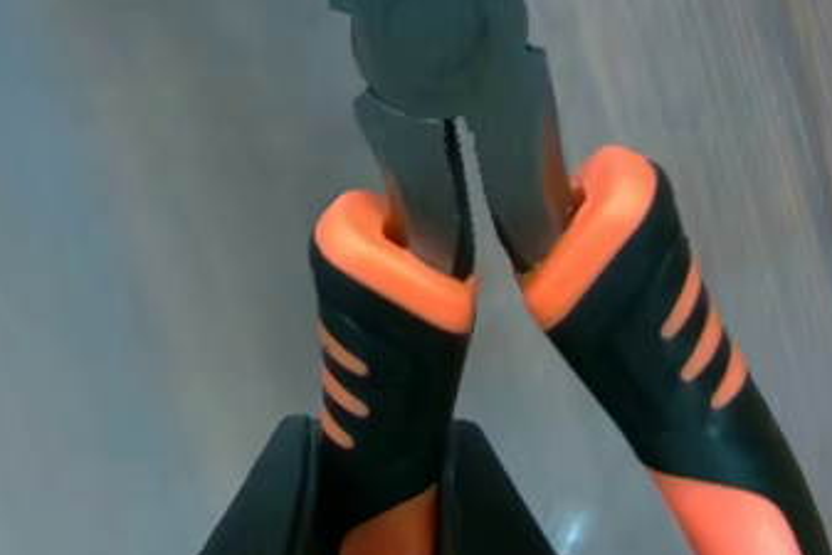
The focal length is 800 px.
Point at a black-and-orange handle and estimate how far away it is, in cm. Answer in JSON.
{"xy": [393, 304], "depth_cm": 7.0}
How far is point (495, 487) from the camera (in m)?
0.074
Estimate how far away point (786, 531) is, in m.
0.070
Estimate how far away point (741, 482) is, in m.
0.070
